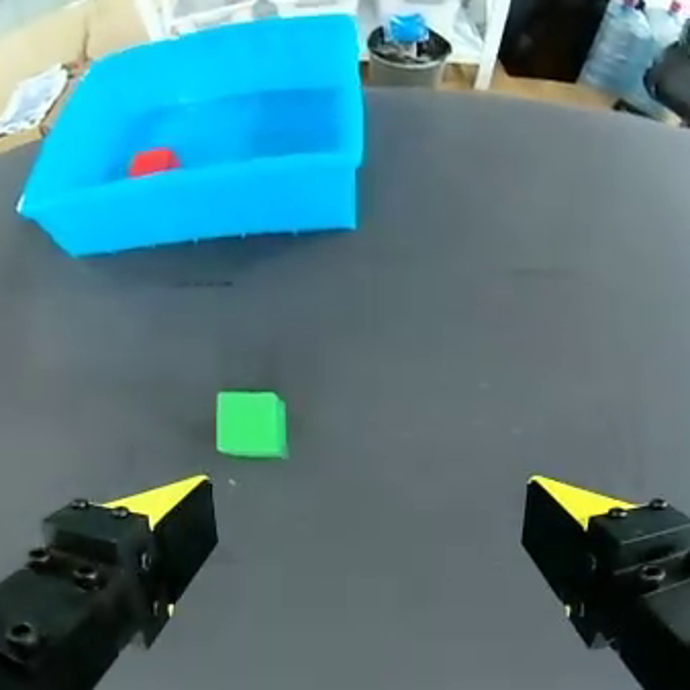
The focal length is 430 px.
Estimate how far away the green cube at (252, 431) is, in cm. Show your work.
Real size: about 3.1 cm
Edges: (252, 392), (252, 458)
Size in pixels = 458 - 392 = 66 px
Depth = focal length * real size / size in pixels = 430 * 3.1 / 66 = 20.2 cm
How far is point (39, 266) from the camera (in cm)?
25.2
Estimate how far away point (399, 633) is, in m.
0.185
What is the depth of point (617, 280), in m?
0.265
